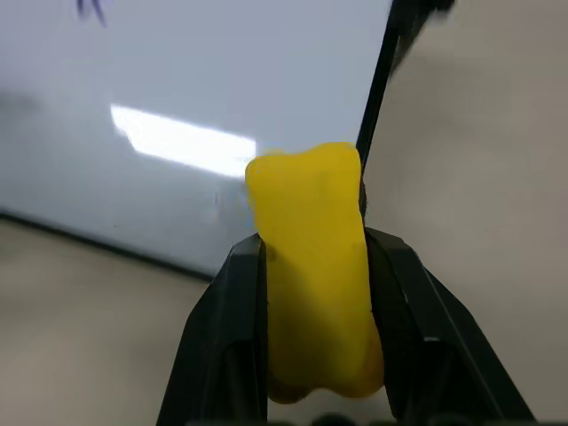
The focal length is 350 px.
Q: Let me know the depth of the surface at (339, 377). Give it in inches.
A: 3.1 in
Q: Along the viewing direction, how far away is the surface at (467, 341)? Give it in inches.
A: 2.5 in
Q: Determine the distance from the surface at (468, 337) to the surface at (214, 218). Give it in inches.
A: 3.7 in
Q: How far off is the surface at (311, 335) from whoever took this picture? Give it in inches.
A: 3.3 in
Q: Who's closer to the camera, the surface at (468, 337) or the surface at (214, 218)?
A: The surface at (468, 337)
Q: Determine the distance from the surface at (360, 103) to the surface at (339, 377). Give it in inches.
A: 3.7 in
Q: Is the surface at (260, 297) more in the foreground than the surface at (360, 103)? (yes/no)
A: Yes
